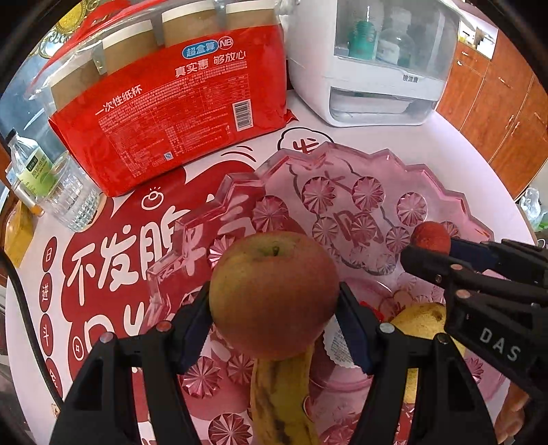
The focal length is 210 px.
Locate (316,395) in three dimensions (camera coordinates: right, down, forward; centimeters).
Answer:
(3.4, 12.9, 12.6)

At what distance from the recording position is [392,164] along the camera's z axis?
0.149m

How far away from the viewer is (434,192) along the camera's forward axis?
140mm

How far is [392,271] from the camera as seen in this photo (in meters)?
0.168

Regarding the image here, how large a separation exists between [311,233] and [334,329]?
81 mm

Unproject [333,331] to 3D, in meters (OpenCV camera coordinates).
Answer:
(0.048, 0.079, 0.148)

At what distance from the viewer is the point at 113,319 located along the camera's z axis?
157 millimetres

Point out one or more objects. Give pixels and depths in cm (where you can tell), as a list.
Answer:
- white cabinet appliance (377, 61)
- pink glass fruit plate (394, 164)
- banana (281, 401): 8.6 cm
- large red-green apple (274, 294): 7.9 cm
- bottle (31, 164)

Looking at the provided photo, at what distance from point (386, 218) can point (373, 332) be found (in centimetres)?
12.3

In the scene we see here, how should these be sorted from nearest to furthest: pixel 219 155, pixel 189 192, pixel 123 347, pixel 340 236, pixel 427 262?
1. pixel 123 347
2. pixel 427 262
3. pixel 340 236
4. pixel 189 192
5. pixel 219 155

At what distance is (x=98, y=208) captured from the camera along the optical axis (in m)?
0.227

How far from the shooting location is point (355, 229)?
173mm

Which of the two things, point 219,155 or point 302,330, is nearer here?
point 302,330

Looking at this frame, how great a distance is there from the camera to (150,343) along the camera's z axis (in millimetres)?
61

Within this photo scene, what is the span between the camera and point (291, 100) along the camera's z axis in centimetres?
31.6

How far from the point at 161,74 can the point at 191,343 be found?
216mm

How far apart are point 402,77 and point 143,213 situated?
14.63 inches

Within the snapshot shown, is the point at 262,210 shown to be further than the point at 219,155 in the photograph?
No
